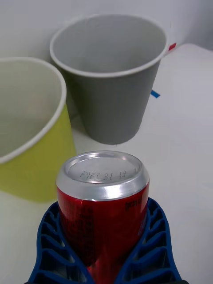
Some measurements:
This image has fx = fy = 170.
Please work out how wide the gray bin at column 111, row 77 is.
Something like 18.5 cm.

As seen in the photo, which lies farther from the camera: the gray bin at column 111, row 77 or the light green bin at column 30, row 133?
My answer is the light green bin.

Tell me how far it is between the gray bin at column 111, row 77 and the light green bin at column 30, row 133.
Around 24.1 cm.

